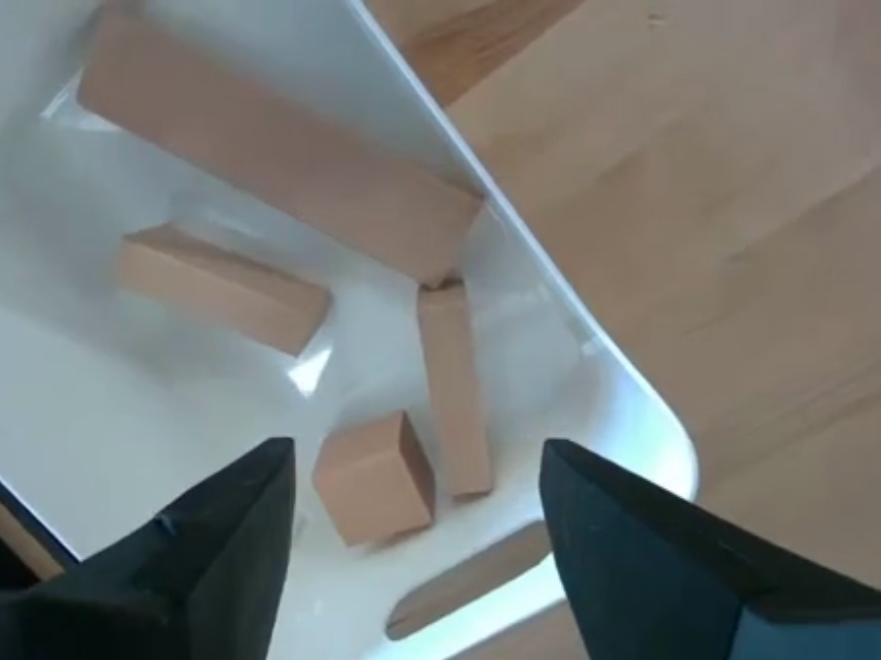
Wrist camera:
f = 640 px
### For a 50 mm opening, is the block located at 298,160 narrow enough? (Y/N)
Y.

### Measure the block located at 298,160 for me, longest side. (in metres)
Approximately 0.126 m.

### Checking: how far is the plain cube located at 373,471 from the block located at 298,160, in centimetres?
Approximately 9.9 cm.

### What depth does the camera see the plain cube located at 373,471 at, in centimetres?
Approximately 20.1 cm.

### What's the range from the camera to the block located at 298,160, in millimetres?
Approximately 195 mm.

